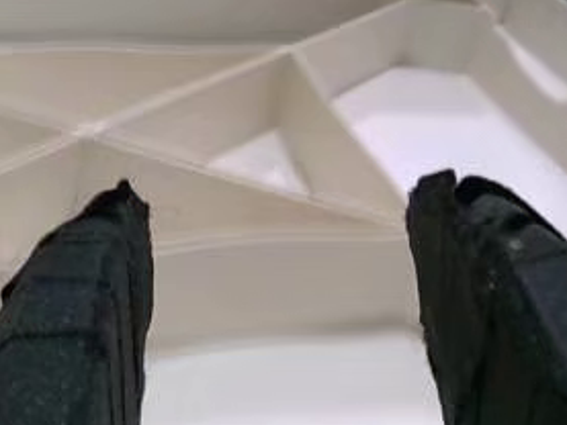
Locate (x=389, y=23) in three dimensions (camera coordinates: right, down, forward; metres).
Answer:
(0.042, -0.077, 0.333)

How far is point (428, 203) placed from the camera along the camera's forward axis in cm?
10.1

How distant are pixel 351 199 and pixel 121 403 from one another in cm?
16.8

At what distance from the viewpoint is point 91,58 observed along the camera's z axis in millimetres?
260

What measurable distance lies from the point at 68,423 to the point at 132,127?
0.556ft

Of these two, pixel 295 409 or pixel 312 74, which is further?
pixel 312 74

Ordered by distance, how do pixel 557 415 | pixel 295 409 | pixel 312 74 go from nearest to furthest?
1. pixel 557 415
2. pixel 295 409
3. pixel 312 74

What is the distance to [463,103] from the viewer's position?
336 millimetres

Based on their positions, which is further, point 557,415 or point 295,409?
point 295,409

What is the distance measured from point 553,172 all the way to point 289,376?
154mm

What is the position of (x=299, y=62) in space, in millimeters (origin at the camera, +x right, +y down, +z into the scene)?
(5, -50, 275)

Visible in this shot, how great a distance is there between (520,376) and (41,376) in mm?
41

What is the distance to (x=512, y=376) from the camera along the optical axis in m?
0.08

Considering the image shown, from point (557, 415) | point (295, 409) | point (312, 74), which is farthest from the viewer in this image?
point (312, 74)

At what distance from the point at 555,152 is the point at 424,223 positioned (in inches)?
8.91

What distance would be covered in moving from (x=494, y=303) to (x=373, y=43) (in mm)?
260

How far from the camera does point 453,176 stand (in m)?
0.10

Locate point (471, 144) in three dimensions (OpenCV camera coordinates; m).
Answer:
(0.068, -0.025, 0.307)

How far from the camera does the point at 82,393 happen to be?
6.6 cm

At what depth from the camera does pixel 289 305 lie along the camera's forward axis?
19.8cm

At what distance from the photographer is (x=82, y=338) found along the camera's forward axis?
2.78 inches

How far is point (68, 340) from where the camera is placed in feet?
0.23
